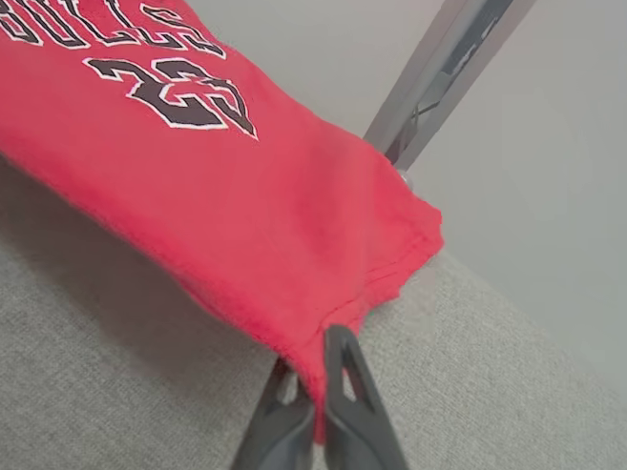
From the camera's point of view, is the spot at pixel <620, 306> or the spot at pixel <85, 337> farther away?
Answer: spot at pixel <620, 306>
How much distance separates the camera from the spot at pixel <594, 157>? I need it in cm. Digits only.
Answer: 48
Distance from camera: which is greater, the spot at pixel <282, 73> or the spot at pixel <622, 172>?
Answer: spot at pixel <282, 73>
